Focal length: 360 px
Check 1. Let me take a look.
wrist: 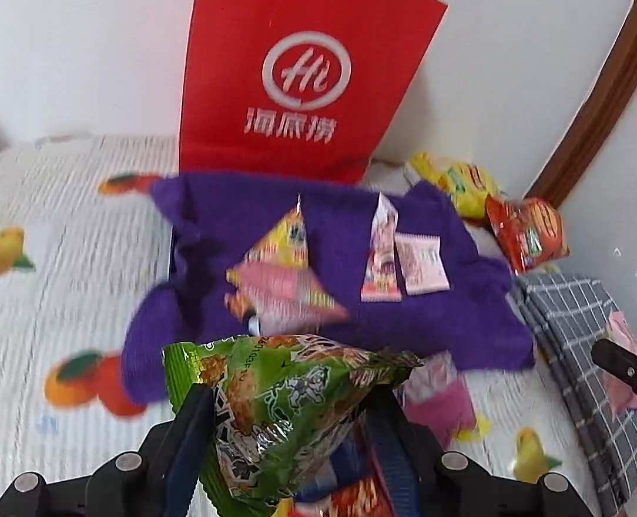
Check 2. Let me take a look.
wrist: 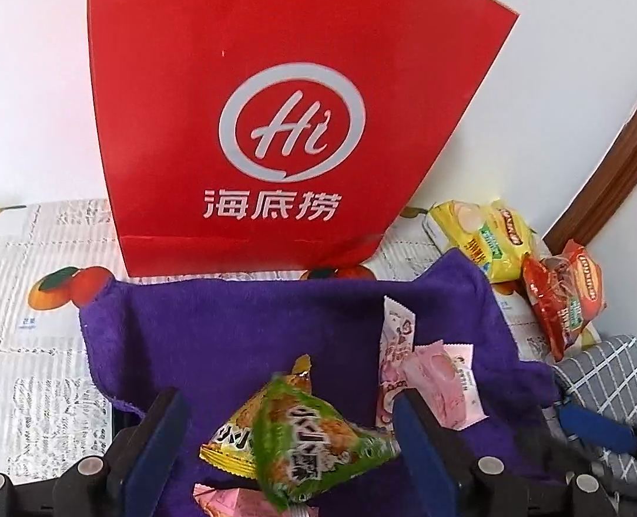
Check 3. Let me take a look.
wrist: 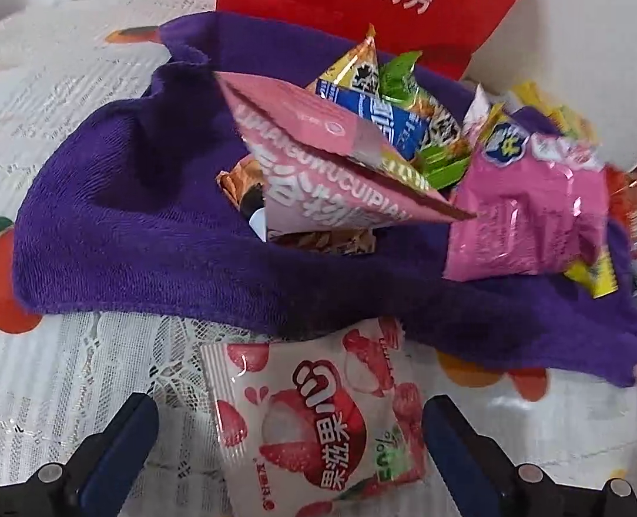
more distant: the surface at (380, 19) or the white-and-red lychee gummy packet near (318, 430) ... the surface at (380, 19)
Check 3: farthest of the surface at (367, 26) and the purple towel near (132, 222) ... the surface at (367, 26)
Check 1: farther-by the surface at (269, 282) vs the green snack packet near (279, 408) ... 135 mm
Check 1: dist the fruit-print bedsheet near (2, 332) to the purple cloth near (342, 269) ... 318 mm
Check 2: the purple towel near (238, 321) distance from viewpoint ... 257 mm
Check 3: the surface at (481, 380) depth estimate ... 152 mm
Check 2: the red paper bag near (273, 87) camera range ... 174 mm
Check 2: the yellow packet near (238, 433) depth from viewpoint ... 183 mm
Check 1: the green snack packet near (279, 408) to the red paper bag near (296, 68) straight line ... 313 mm
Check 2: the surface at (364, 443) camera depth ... 155 mm
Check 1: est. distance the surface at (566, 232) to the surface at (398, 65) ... 570 mm
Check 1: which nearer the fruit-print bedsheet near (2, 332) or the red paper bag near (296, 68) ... the fruit-print bedsheet
